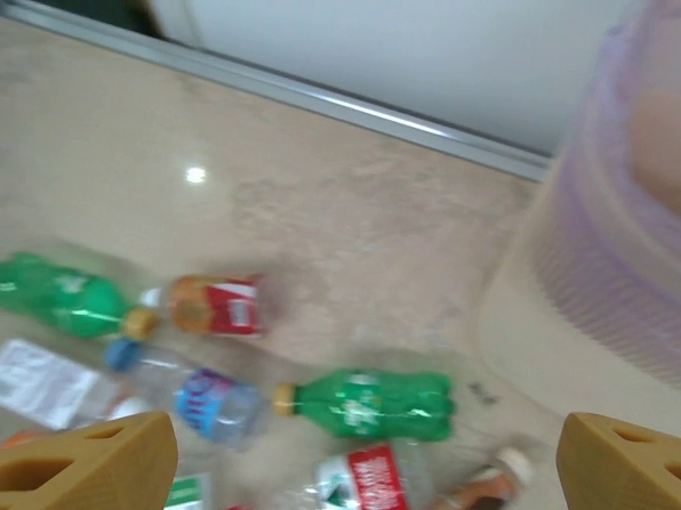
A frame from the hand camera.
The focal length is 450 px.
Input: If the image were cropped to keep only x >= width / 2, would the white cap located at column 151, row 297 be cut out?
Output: Yes
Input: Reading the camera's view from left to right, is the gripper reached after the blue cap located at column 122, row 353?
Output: Yes
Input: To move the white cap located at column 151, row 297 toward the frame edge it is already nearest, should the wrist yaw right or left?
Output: Right
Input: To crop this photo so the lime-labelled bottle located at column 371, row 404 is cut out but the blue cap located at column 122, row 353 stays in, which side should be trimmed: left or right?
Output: Right
